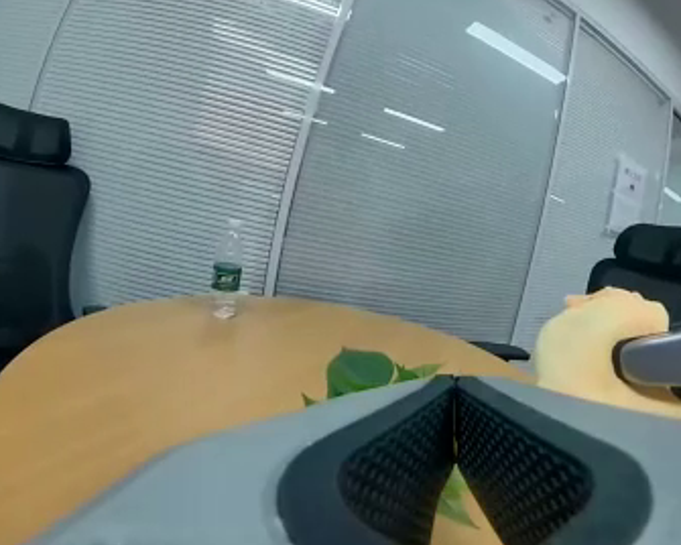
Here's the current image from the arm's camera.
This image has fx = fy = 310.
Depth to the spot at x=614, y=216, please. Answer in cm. 126.4 centimeters, roughly.
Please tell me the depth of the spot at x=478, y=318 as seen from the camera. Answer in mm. 1274 millimeters from the camera.
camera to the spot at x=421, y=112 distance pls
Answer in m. About 1.058 meters from the camera.
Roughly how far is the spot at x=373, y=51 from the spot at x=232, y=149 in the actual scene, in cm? Just about 61.6 centimeters.
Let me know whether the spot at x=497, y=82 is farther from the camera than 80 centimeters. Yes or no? Yes.
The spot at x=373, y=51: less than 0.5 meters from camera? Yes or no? No.
